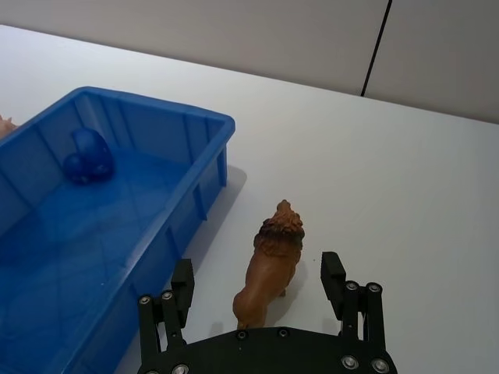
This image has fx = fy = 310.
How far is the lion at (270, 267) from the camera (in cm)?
20.9
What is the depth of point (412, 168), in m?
0.345
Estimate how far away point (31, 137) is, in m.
0.274
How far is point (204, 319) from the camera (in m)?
0.230
